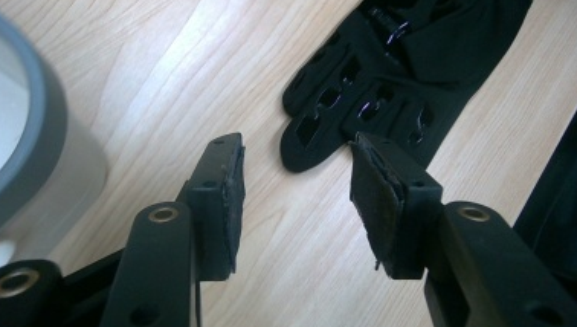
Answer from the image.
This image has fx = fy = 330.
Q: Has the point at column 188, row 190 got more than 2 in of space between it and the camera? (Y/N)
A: Y
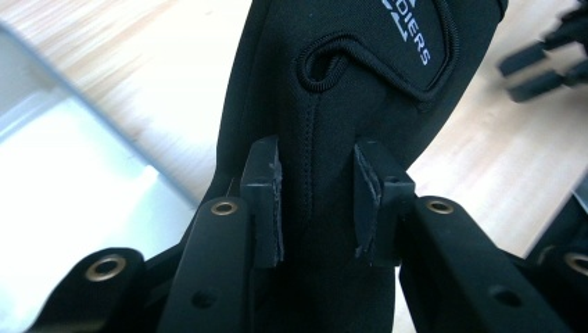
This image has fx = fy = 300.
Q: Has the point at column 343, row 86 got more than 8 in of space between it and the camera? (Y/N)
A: N
